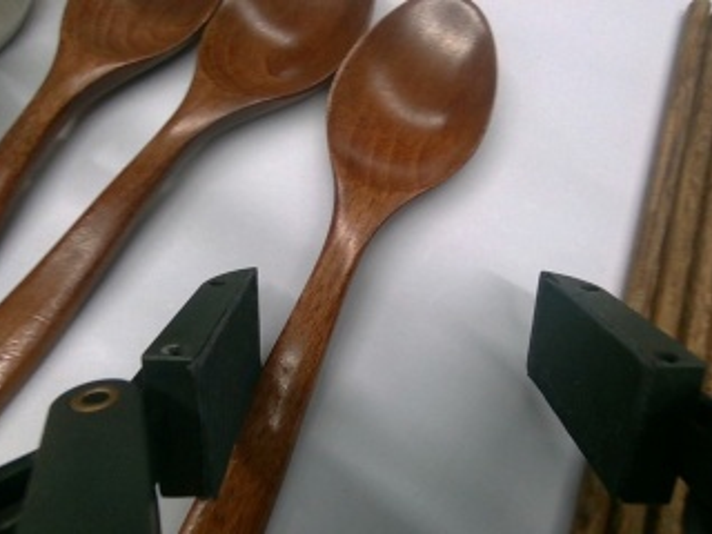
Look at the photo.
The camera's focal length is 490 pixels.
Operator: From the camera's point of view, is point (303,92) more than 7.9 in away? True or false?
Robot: False.
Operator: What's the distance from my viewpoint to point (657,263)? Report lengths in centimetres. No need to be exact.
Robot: Measured from the camera, point (657,263) is 12 cm away.
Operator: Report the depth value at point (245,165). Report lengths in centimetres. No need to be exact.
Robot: Seen from the camera, point (245,165) lies at a depth of 13 cm.
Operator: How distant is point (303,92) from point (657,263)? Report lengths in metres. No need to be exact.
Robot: distance from point (657,263) to point (303,92) is roughly 0.10 m
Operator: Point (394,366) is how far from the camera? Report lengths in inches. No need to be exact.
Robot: From the lens, point (394,366) is about 4 in away.
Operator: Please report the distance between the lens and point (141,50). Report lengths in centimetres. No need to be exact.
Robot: Point (141,50) appears at a camera distance of 13 cm.
